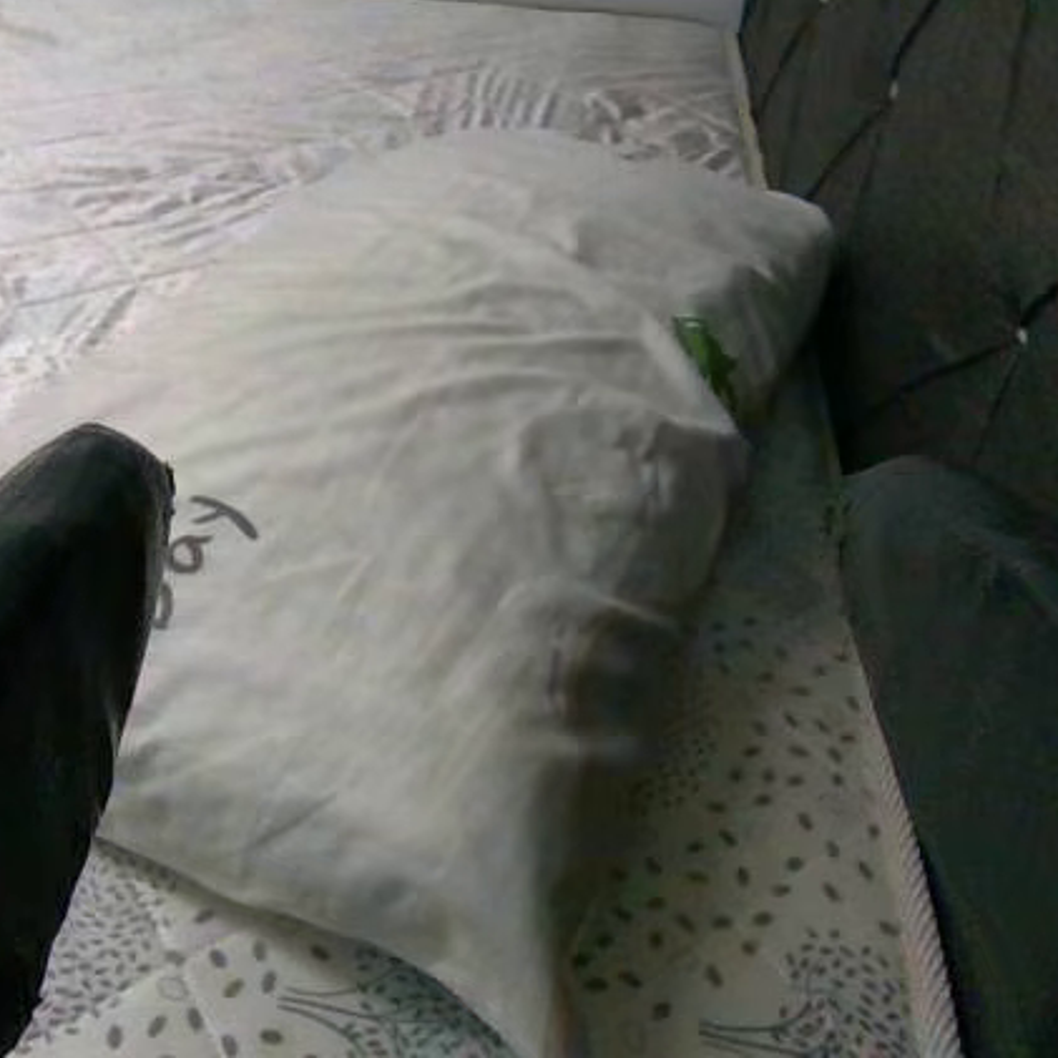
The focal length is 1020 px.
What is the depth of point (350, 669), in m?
0.356
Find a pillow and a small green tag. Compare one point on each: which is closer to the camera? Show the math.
Pillow: pixel (458, 461), depth: about 41.3 cm
Small green tag: pixel (699, 343), depth: about 51.2 cm
Comparison: 41.3 < 51.2
Closer to the camera: pillow
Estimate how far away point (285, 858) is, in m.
0.347
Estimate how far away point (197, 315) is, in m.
0.495
